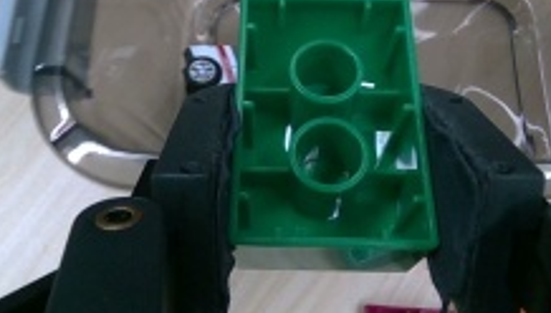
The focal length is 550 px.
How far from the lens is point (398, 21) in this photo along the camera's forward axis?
11.9 cm

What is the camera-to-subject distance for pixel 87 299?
6.1 centimetres

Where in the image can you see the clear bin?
(54,1)

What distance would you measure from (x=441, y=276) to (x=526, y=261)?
0.047ft

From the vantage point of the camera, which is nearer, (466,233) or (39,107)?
(466,233)

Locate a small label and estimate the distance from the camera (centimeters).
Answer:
[208,69], 25.4 centimeters

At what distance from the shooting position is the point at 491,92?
29.5 centimetres

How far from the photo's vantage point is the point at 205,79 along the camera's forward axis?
0.25 metres

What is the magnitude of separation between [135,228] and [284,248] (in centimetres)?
2.9

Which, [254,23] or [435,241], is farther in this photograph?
[254,23]

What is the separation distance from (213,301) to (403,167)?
0.04m

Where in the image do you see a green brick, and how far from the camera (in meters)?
[327,132], 0.099 meters

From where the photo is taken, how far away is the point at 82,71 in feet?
0.58

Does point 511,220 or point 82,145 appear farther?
point 82,145

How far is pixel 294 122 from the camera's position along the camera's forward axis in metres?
0.11

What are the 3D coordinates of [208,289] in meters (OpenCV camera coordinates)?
(-0.010, 0.019, 0.082)

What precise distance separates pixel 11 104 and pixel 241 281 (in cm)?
15.9

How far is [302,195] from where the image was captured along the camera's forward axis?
95 mm

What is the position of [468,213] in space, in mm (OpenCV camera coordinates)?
(28, 8, 80)

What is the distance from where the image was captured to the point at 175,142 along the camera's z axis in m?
0.09
